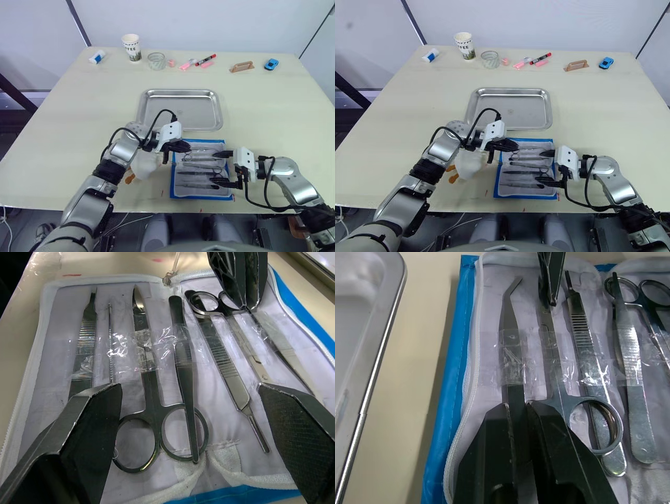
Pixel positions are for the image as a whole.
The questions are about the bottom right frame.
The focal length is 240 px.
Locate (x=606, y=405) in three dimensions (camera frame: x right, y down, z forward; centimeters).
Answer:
(4.5, 1.2, 10.4)

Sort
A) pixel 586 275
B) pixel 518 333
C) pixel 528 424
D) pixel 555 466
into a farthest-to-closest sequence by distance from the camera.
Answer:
pixel 586 275 > pixel 518 333 > pixel 528 424 > pixel 555 466

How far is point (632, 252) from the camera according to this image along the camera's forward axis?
7.22 inches

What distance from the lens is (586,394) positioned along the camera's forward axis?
11.0cm

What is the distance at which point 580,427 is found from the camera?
10.3 cm

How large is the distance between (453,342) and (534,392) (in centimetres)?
4.9

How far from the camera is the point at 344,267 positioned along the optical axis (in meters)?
0.161

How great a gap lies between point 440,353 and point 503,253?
7.9 centimetres

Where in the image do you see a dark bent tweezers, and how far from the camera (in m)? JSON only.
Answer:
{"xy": [511, 342], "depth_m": 0.123}

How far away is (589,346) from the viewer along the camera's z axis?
12.5cm

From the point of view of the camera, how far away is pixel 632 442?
10.0cm

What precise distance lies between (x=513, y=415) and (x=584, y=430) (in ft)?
0.101

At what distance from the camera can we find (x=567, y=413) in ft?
0.341

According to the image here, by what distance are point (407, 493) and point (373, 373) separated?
5.2cm

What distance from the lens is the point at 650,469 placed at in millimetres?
95

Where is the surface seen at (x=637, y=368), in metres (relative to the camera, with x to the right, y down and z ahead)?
(0.066, -0.005, 0.119)

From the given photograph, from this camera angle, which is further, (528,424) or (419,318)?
(419,318)

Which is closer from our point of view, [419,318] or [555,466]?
[555,466]
